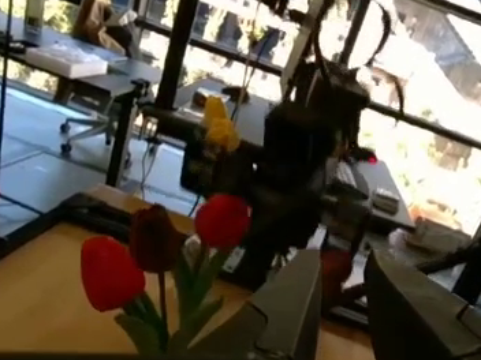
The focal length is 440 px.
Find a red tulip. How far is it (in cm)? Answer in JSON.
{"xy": [112, 277], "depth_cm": 25.7}
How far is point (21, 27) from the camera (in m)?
2.234
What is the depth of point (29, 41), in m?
2.071
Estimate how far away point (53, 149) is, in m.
2.885
